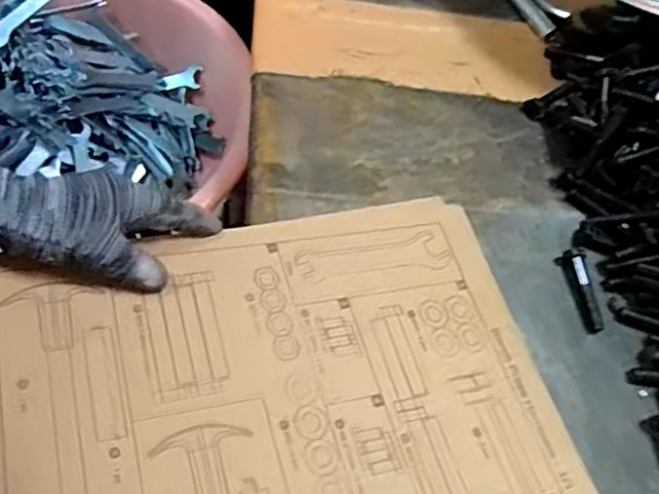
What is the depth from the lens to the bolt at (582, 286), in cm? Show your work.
Edges: (566, 250), (601, 331)
True span across the line of sight ≈ 6.5 cm
Apparent span = √((601 - 566)² + (331 - 250)²) = 88 px
Focal length ≈ 650 px
Depth = focal length × true span / apparent span = 650 × 6.5 / 88 = 48.0 cm
